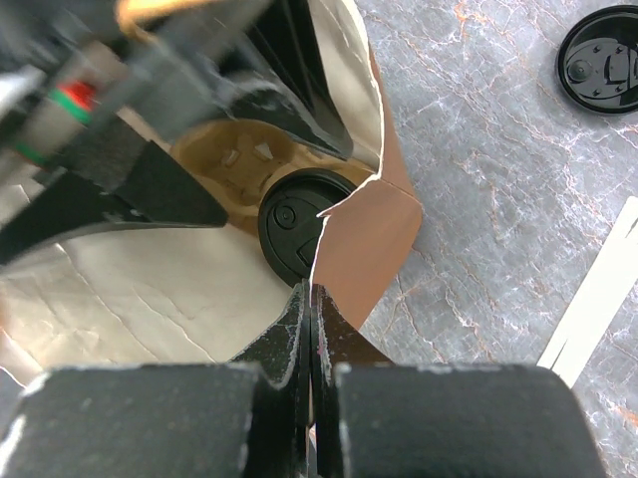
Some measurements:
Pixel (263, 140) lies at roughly 32.9 centimetres from the camera.
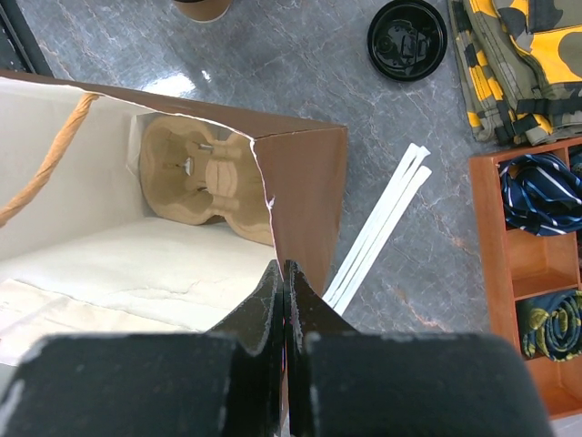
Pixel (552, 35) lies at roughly 38.7 centimetres from the camera.
